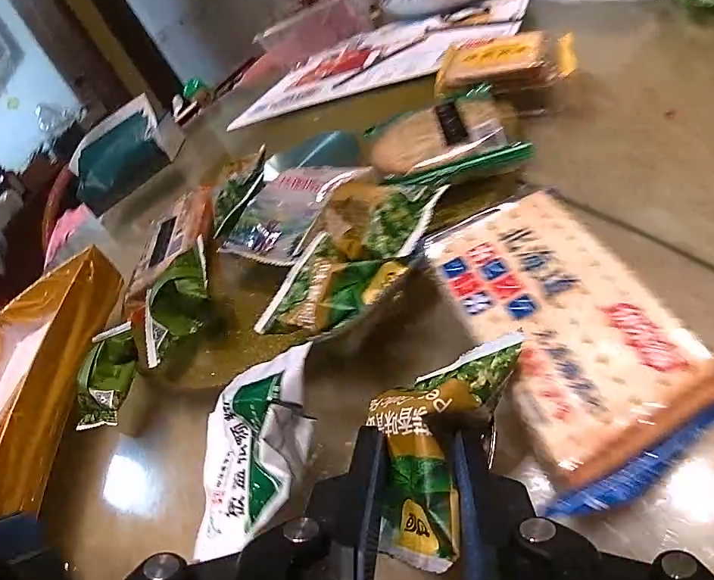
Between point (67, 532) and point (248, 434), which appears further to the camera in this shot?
point (67, 532)

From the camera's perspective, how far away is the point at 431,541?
0.328ft

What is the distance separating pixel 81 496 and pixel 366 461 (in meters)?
0.267

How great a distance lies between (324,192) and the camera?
0.832 ft

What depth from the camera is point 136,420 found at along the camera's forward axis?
275 millimetres

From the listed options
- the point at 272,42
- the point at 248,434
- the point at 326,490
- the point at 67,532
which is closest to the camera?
the point at 326,490

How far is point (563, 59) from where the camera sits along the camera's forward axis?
0.827 ft

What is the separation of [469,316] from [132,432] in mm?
238

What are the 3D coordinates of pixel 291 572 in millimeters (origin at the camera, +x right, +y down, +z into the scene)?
(-12, 46, 67)

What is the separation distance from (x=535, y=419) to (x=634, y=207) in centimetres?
14.3

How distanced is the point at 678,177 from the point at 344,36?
49.0 centimetres

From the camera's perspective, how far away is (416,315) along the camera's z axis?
217 mm

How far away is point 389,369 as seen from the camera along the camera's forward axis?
205 mm

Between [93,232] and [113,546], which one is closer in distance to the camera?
[113,546]

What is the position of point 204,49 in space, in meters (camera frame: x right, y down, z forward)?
(-0.678, -1.029, 1.746)

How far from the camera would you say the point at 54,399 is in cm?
25.2

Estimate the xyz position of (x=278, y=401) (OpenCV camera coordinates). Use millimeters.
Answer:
(-27, 37, 153)

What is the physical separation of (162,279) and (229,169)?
0.102 m

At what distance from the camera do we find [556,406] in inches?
4.28

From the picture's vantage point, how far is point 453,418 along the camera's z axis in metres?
0.112

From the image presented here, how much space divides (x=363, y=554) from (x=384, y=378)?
0.131m

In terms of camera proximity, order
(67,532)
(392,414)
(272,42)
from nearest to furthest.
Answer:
(392,414) < (67,532) < (272,42)

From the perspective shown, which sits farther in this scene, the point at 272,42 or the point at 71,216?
the point at 71,216
